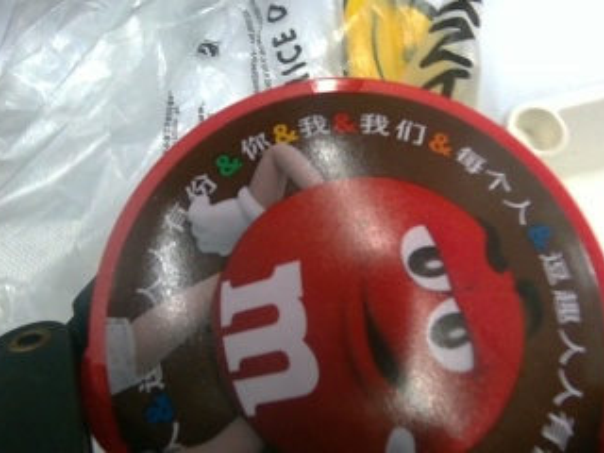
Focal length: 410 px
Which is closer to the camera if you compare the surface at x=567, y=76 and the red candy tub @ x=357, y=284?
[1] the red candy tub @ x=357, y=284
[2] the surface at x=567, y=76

[1] the red candy tub @ x=357, y=284

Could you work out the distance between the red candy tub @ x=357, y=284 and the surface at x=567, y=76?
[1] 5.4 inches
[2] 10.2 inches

[2] 10.2 inches

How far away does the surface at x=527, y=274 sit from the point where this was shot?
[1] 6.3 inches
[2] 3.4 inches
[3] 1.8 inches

[3] 1.8 inches

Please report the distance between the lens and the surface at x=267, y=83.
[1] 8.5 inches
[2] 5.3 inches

[1] 8.5 inches

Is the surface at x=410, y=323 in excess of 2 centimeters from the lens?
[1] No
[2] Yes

[2] Yes

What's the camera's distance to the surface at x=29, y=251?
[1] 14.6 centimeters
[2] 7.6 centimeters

[1] 14.6 centimeters

